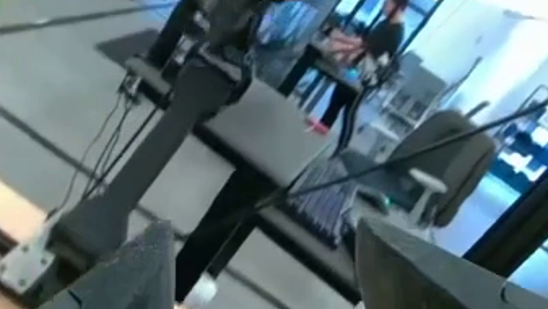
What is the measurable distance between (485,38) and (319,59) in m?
2.028

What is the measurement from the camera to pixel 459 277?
79 mm

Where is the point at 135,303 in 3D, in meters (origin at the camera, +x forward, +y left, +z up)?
(0.071, 0.019, -0.020)

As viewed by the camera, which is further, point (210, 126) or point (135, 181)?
point (210, 126)

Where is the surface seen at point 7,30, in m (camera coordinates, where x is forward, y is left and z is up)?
(3.298, 1.775, 0.828)

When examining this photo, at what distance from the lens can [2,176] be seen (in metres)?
2.140

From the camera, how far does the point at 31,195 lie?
7.117 ft

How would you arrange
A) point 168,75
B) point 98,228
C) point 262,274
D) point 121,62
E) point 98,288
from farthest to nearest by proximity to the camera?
point 121,62 → point 262,274 → point 168,75 → point 98,228 → point 98,288

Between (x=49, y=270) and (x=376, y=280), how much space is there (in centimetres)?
66.4

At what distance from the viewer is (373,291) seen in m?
0.099

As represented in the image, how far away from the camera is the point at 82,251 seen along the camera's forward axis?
62.3 centimetres

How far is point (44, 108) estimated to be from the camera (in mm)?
2802

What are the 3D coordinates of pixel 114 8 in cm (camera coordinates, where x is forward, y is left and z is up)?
(496.5, 156.0, 142.1)

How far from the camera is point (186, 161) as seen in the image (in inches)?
126.58

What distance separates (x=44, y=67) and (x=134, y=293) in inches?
137.38

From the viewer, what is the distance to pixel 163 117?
0.660 m

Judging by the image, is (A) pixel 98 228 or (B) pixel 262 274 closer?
(A) pixel 98 228

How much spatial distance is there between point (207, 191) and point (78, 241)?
245.3 cm

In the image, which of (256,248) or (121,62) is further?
(121,62)

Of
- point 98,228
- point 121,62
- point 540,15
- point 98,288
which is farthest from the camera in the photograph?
point 540,15

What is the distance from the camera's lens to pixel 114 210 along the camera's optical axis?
63.8 cm

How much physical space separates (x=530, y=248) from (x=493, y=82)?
477.7 cm

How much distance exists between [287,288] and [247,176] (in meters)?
1.759
